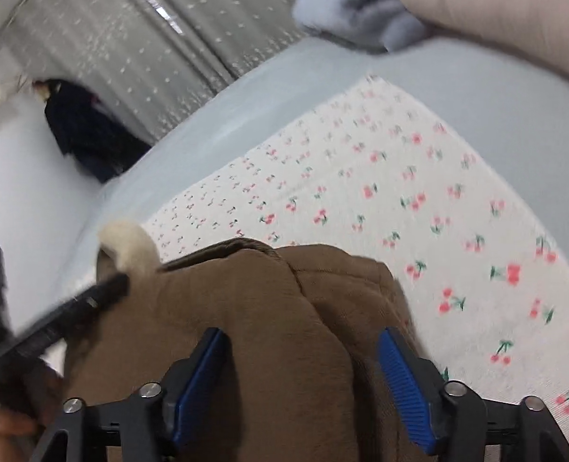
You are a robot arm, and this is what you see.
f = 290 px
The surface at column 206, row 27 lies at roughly 1.612m from the camera.
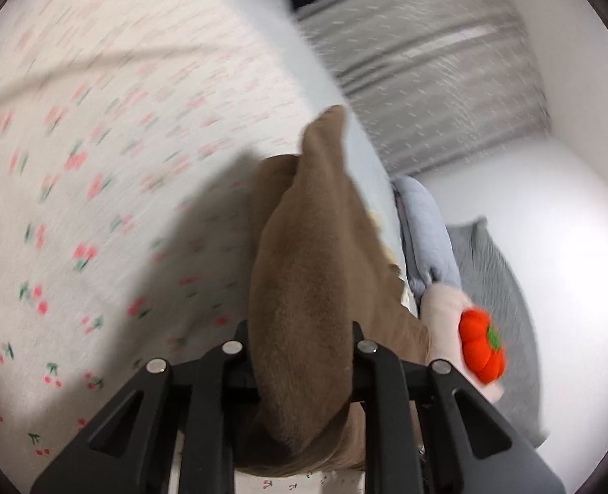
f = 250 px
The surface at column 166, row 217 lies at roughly 0.147m from the camera.
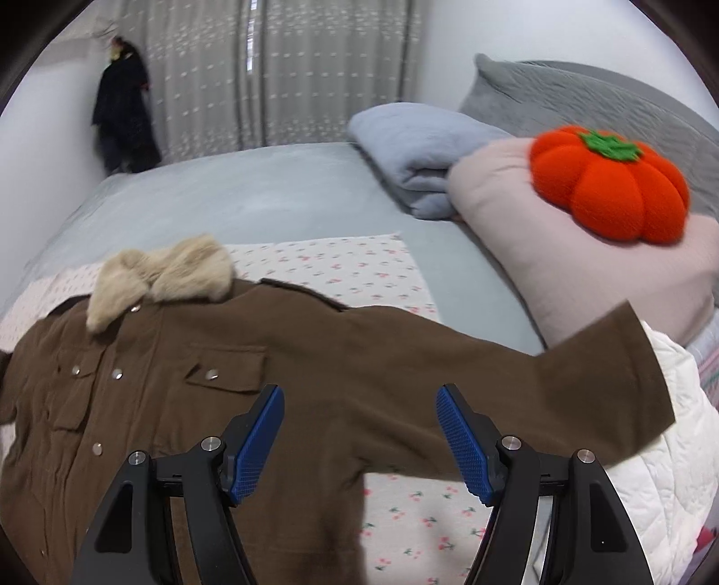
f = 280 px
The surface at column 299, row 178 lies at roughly 0.818m from the camera.
